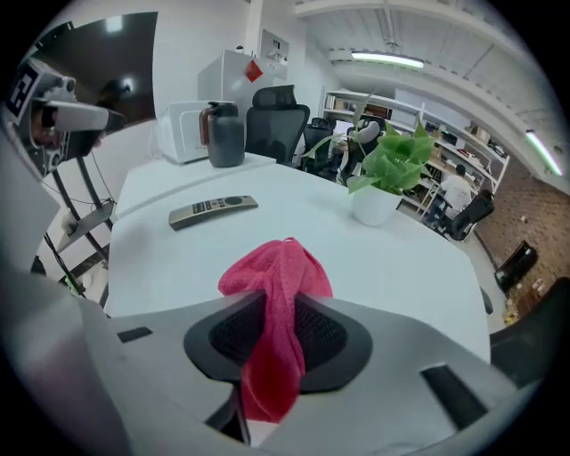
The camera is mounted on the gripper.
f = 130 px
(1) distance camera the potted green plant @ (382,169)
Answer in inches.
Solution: Close to 7.1 inches.
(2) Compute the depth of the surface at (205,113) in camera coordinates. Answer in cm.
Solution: About 28.2 centimetres from the camera.
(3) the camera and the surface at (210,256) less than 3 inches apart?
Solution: No.
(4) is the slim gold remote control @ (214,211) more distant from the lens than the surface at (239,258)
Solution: Yes.
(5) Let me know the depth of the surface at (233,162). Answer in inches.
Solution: It's roughly 17.1 inches from the lens.
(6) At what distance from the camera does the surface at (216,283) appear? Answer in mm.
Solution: Around 141 millimetres.
